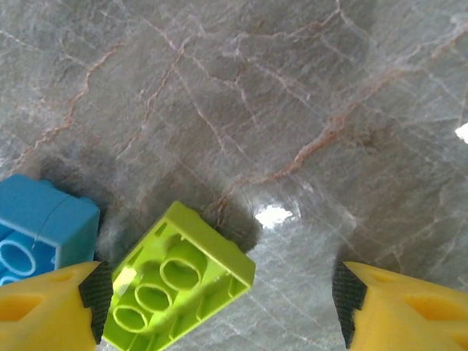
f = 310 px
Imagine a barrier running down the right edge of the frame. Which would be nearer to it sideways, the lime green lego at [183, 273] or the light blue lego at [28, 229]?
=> the lime green lego
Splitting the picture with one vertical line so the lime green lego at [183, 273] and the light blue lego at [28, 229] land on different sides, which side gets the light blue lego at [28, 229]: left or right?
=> left
